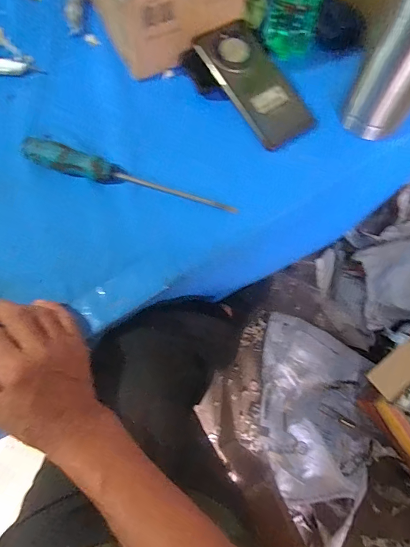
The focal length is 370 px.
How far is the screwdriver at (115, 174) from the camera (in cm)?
42.1
